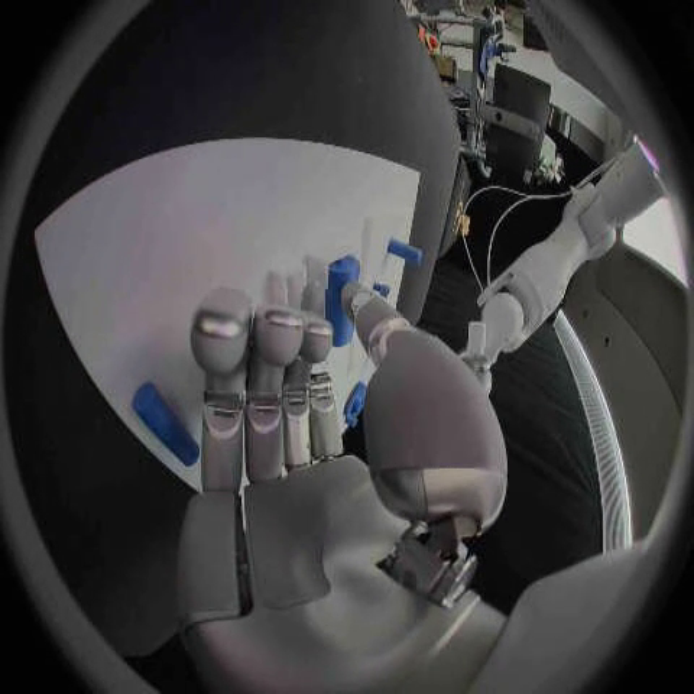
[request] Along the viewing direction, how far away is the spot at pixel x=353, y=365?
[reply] Roughly 29.5 cm.
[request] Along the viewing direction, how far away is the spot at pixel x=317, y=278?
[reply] Roughly 15.5 cm.
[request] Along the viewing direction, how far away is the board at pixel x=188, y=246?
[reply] Roughly 7.2 cm.
